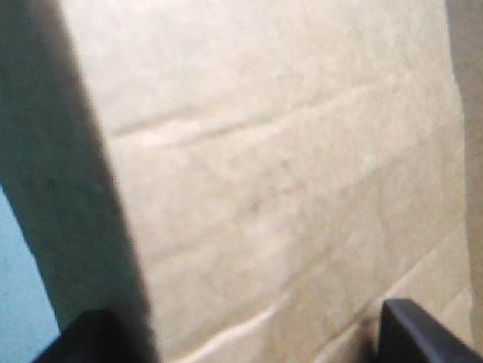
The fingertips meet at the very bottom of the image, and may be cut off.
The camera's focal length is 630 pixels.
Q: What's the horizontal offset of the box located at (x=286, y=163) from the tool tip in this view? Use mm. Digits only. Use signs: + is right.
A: 6
